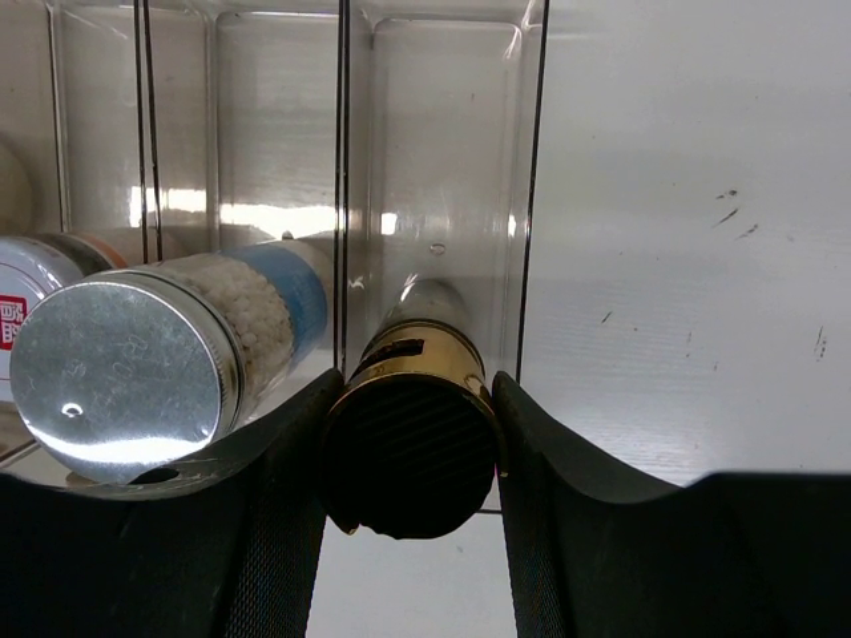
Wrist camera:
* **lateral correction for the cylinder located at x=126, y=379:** left
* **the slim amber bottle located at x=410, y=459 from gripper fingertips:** 3.7 centimetres
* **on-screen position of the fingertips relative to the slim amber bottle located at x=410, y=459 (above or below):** above
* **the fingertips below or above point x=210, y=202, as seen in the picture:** below
